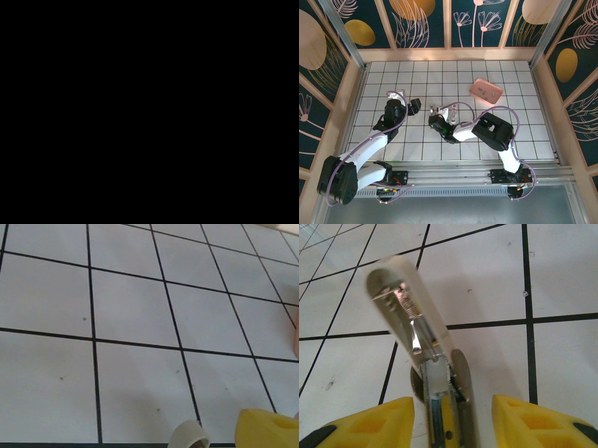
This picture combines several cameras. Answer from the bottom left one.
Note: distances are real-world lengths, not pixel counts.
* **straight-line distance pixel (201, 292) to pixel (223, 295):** 3.7 cm
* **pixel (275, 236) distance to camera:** 61.1 cm
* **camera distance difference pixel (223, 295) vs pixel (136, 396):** 14.4 cm
